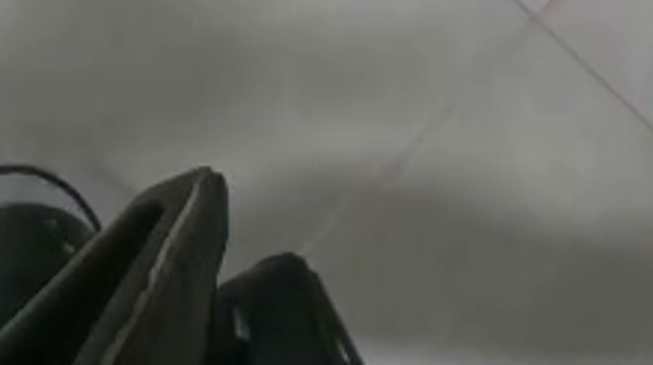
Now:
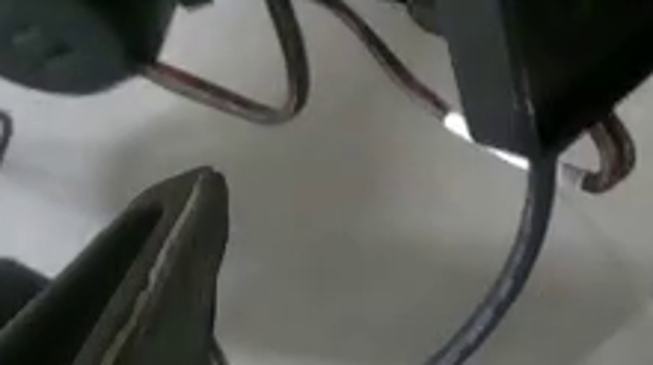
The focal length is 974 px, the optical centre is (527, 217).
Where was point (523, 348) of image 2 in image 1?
[648, 325]
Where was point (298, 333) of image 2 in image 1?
[428, 322]
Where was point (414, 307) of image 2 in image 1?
[538, 289]
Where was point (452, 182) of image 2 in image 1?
[566, 165]
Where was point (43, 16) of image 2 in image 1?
moved
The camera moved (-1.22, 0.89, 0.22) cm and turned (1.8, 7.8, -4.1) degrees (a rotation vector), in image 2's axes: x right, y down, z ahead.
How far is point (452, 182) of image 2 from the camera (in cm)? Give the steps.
In image 1: (566, 165)
Lens distortion: small
Corrected for the turn = (566, 165) rotated by (-1.8, -7.8, 4.1) degrees = (436, 194)
Shift in x = 436 − 452 = -16 px
Pixels from centre = 436 − 527 = -91 px
Depth = (focal length × move right − pixels from centre × move ahead) ÷ shift = (974 × (-1.22) − (-91) × 0.22) ÷ (-16) = (-1188.28 − (-20.02)) ÷ (-16) = -1168.26 ÷ (-16) = 73.0 cm
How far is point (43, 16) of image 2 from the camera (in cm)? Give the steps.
In image 1: it moved, so can't triangulate
Depth by eye ≈ 26.9 cm
